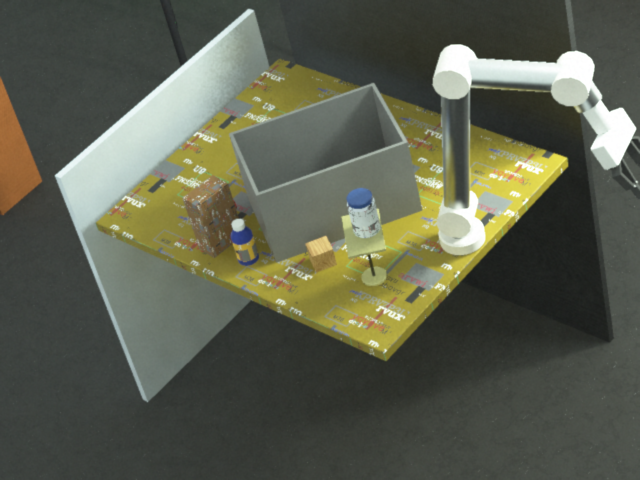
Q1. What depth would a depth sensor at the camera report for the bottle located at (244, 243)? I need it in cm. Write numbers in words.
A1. Four hundred thirty-two centimetres.

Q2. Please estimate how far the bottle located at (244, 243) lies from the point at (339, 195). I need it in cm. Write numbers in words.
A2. Twenty-six centimetres.

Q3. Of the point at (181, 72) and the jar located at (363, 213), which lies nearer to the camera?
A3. The jar located at (363, 213).

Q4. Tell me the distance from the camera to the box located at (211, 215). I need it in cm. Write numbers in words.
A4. Four hundred thirty-four centimetres.

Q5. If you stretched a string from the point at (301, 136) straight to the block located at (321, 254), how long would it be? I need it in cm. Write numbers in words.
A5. Thirty-five centimetres.

